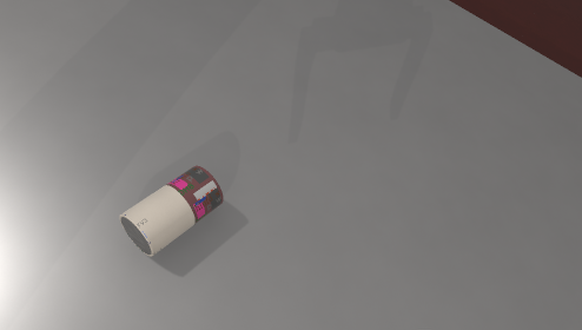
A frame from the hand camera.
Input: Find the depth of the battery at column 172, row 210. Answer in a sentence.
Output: It's 10.1 inches away.
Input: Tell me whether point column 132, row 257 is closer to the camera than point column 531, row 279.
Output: yes
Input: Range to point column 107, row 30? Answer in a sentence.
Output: It's roughly 15.0 inches from the lens.
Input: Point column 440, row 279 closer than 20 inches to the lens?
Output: yes
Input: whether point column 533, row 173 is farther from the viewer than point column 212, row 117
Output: yes
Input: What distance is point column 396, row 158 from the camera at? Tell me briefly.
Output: 14.9 inches.
